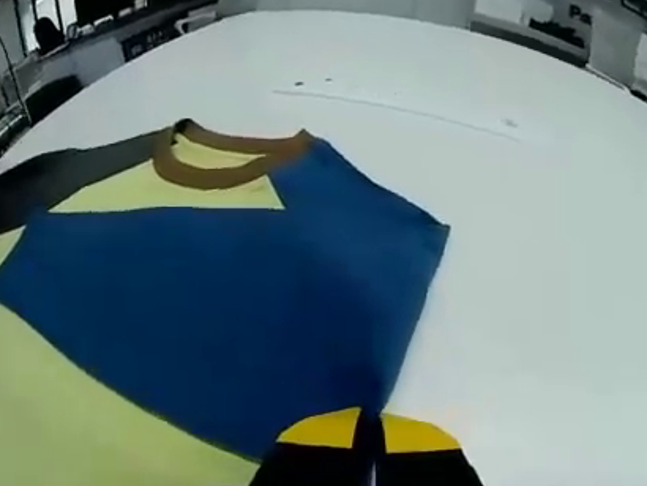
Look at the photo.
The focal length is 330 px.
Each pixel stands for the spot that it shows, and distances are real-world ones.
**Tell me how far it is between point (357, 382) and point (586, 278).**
Roughly 6.2 in.

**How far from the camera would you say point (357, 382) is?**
Estimated at 4.8 in.

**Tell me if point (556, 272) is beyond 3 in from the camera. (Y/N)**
Y

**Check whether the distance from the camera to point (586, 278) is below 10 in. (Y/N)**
Y

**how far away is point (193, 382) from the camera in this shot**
Depth: 4.9 in.

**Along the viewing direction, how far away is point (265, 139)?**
Its depth is about 9.6 in.

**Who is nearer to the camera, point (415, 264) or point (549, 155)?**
Point (415, 264) is closest.

